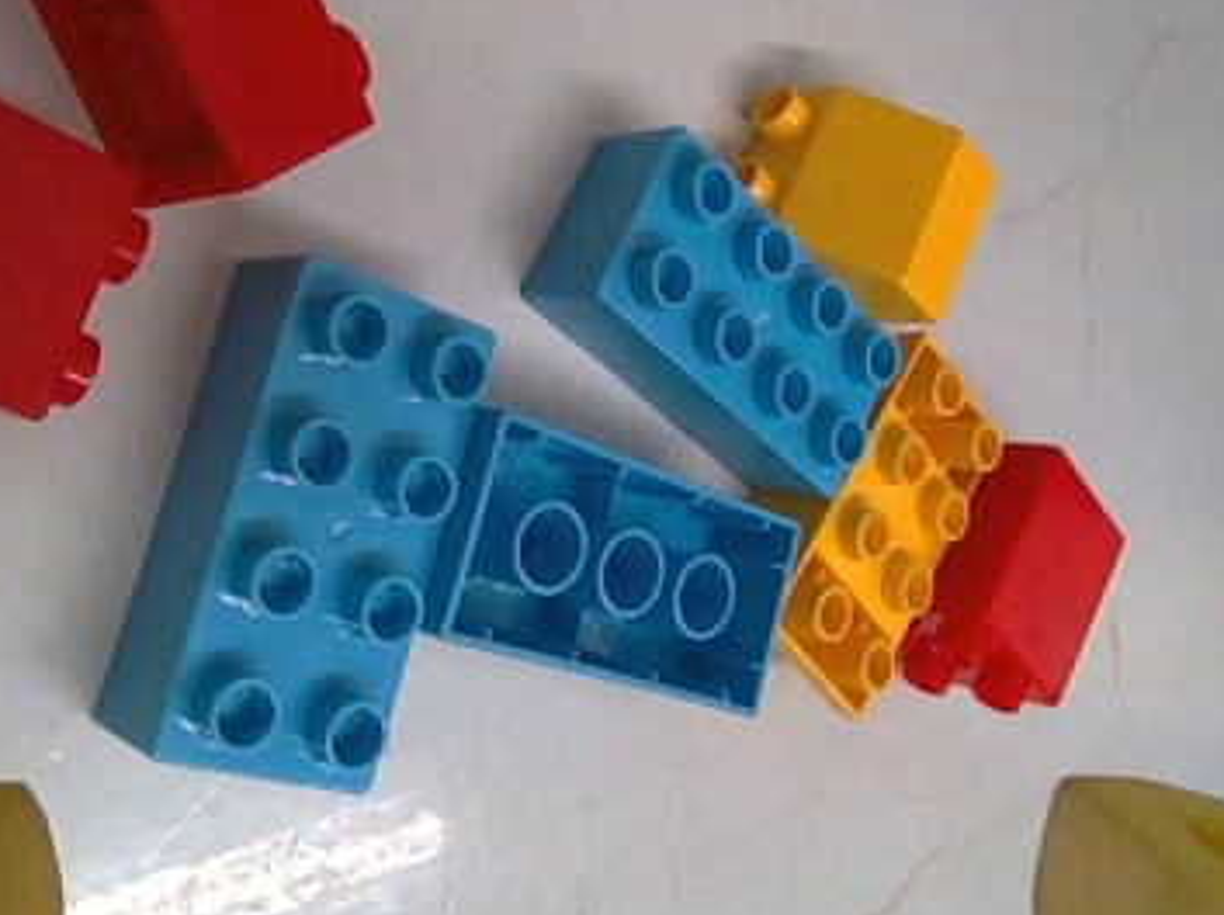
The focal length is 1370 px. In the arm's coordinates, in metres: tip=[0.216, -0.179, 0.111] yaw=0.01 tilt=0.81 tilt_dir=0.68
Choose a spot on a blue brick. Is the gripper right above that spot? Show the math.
Blue brick: pixel (279, 608)
Where the gripper would land: (46, 644)
Offset right in the image ≈ 0.020 m
Offset up in the image ≈ 0.005 m
Image right, in the arm's axes = (cos(yaw), sin(yaw)) = (cos(0.01), sin(0.01)) = (1.000, 0.010)
Image up, in the arm's axes = (-sin(yaw), cos(yaw)) = (-0.010, 1.000)
Move = offset right × image right + offset up × image up = 0.020 × (1.000, 0.010) + 0.005 × (-0.010, 1.000) = (0.020, 0.005) m
Goal = tip + move = (0.216, -0.179) + (0.020, 0.005) = (0.236, -0.174) m
Length of the move = √(0.020² + 0.005²) = 0.021 m
Lined up (within 0.02 m)? 0.021 ≥ 0.02, so no
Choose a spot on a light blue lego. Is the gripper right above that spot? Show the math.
Light blue lego: pixel (608, 570)
Where the gripper would land: (46, 644)
Offset right in the image ≈ 0.077 m
Offset up in the image ≈ 0.003 m
Image right, in the arm's axes = (cos(yaw), sin(yaw)) = (cos(0.01), sin(0.01)) = (1.000, 0.010)
Image up, in the arm's axes = (-sin(yaw), cos(yaw)) = (-0.010, 1.000)
Move = offset right × image right + offset up × image up = 0.077 × (1.000, 0.010) + 0.003 × (-0.010, 1.000) = (0.077, 0.004) m
Goal = tip + move = (0.216, -0.179) + (0.077, 0.004) = (0.293, -0.175) m
Length of the move = √(0.077² + 0.004²) = 0.077 m
Lined up (within 0.02 m)? 0.077 ≥ 0.02, so no
